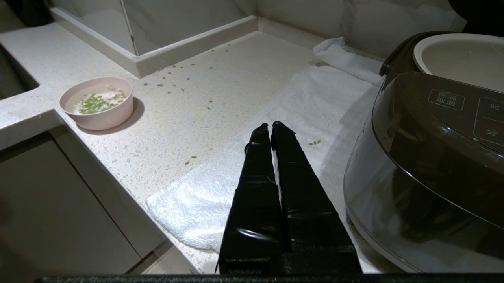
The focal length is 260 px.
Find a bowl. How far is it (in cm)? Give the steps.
Pixel: (104, 120)
Endpoints: (61, 108), (132, 100)
Size in pixels = √((132 − 61)² + (108 − 100)²) = 71 px
Actual size ≈ 12.0 cm
Depth = focal length × actual size ÷ size in pixels = 260 × 12.0 ÷ 71 = 43.9 cm
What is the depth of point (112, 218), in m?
0.774
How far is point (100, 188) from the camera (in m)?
0.683
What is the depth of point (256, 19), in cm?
78.4
